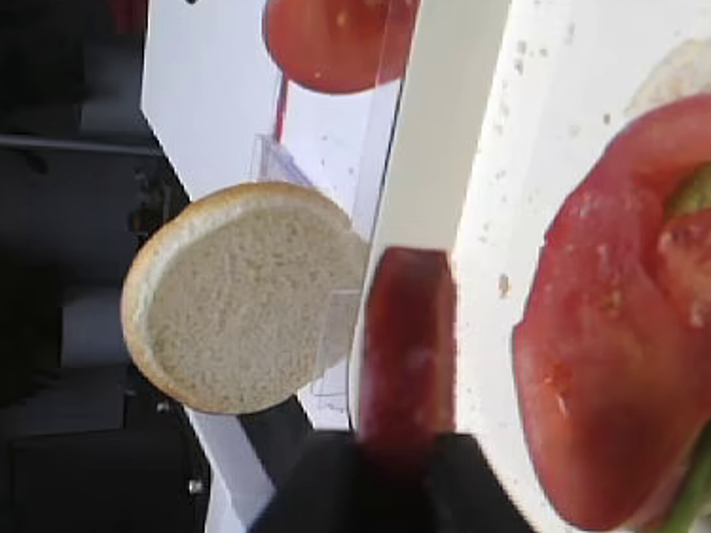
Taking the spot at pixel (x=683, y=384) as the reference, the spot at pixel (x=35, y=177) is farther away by 3302 mm.
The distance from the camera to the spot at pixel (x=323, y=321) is 333 mm.
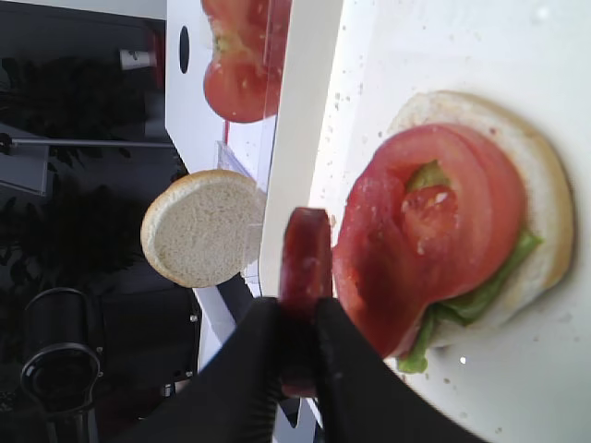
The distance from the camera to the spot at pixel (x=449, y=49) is 162 mm.
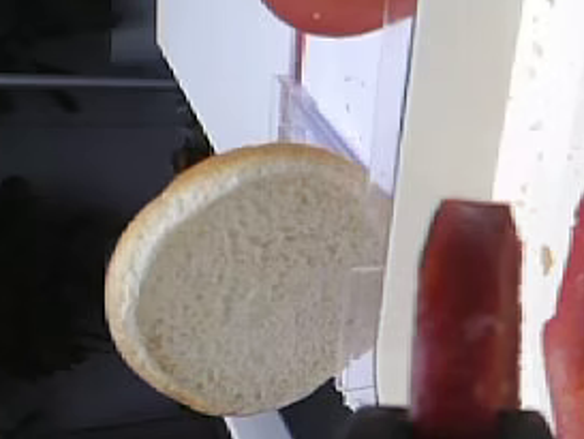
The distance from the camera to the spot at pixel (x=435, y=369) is 108 mm.
